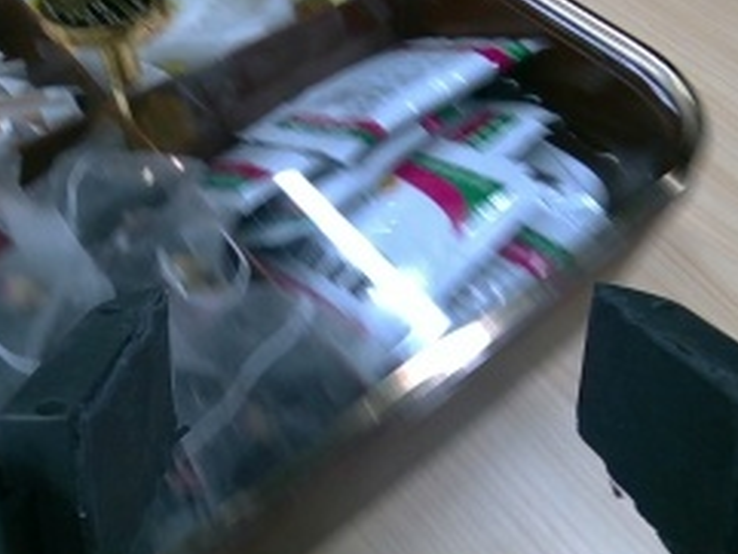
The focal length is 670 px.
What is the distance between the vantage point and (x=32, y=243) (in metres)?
0.155

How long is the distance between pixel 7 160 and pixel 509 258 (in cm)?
13.6

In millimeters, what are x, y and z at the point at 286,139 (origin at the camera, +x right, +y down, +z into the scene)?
(-26, -43, 207)

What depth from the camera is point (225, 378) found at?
14.2 centimetres

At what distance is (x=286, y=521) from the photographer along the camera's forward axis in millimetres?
134

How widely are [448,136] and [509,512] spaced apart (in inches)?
4.40

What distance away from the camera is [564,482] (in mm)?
194

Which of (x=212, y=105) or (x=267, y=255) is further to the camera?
(x=212, y=105)

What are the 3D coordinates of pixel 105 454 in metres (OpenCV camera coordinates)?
(-0.028, 0.019, 0.068)

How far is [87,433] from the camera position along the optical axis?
0.206 ft

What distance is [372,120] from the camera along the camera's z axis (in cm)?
19.2

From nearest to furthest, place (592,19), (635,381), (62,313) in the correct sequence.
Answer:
1. (635,381)
2. (62,313)
3. (592,19)

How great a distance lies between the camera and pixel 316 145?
0.640 feet

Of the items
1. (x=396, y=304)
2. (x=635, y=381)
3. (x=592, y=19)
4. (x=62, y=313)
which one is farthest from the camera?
(x=592, y=19)

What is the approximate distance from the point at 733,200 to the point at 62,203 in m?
0.239

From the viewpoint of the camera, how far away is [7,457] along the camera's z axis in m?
0.061

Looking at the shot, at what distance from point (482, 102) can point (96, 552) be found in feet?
0.620

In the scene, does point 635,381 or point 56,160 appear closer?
point 635,381

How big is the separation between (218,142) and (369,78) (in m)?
0.055

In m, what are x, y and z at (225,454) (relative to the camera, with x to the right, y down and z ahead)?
(-0.030, 0.037, 0.137)

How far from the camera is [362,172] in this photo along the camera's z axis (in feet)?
0.617

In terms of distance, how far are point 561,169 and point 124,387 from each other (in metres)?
0.170
